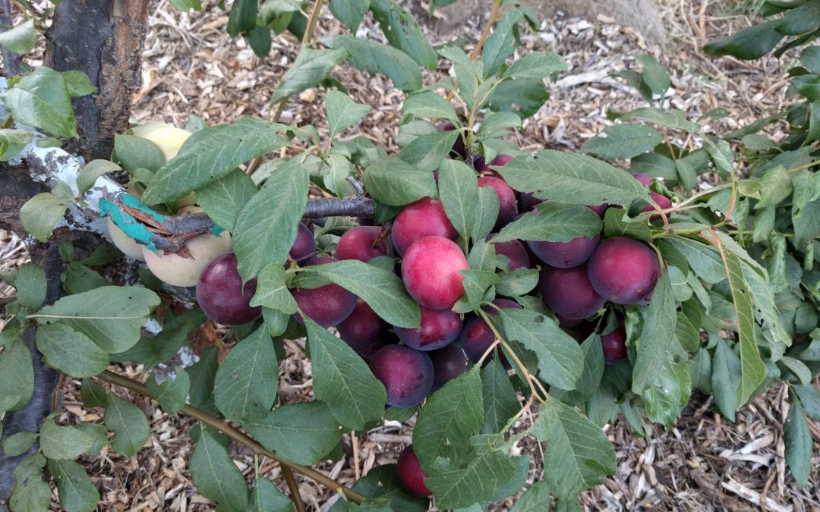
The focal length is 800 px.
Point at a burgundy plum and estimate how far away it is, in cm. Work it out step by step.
Position in the image: (565, 251)
Edges: (531, 249), (597, 246)
Size in the image = √((597 − 531)² + (249 − 246)²) = 66 px
Physical size ≈ 4.2 cm
Depth = focal length × physical size ÷ size in the image = 800 × 4.2 ÷ 66 = 50.9 cm
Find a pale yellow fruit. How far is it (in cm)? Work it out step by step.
Position in the image: (187, 265)
Edges: (153, 273), (229, 243)
Size in the image = √((229 − 153)² + (273 − 243)²) = 82 px
Physical size ≈ 5.6 cm
Depth = focal length × physical size ÷ size in the image = 800 × 5.6 ÷ 82 = 54.6 cm
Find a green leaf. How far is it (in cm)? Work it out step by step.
Position in the image: (572, 178)
Edges: (500, 169), (648, 193)
Size in the image = √((648 − 500)² + (193 − 169)²) = 150 px
Physical size ≈ 9.0 cm
Depth = focal length × physical size ÷ size in the image = 800 × 9.0 ÷ 150 = 48.0 cm
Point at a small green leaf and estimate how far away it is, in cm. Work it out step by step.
Position in the image: (270, 221)
Edges: (243, 279), (298, 163)
Size in the image = √((298 − 243)² + (279 − 163)²) = 128 px
Physical size ≈ 7.7 cm
Depth = focal length × physical size ÷ size in the image = 800 × 7.7 ÷ 128 = 48.1 cm
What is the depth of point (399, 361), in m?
0.526
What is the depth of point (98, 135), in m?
0.609
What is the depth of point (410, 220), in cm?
51.5
